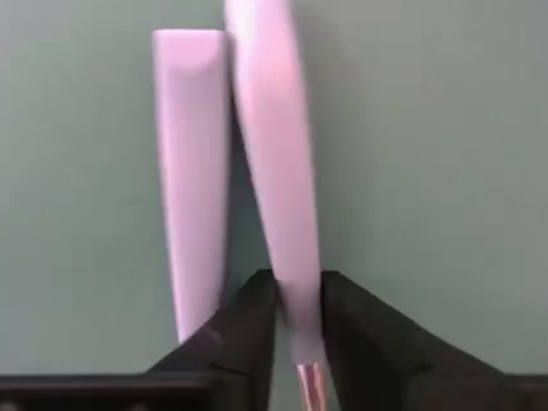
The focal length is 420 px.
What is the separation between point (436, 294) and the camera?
4.05 inches

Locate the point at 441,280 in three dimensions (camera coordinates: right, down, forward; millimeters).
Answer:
(41, 18, 102)

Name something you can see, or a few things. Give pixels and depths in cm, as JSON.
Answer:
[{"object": "pale blue spoon handle", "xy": [274, 147], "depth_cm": 8.1}]

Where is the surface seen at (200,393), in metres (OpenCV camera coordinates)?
(-0.006, 0.016, 0.034)

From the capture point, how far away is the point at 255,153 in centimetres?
8.2

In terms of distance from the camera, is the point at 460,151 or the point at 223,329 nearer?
the point at 223,329

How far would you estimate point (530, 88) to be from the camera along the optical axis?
0.306ft

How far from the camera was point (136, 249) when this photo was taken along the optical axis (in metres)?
0.097

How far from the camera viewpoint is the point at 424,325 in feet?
0.344

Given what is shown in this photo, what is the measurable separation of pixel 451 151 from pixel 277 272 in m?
0.048

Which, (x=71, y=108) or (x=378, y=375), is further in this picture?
(x=71, y=108)

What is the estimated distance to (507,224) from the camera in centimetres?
10.0

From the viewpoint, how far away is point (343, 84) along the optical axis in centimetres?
9.1

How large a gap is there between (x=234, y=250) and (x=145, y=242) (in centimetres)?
2.1

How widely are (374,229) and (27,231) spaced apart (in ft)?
0.266

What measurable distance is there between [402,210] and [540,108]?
0.037 meters

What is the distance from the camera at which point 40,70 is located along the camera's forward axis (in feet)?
0.287
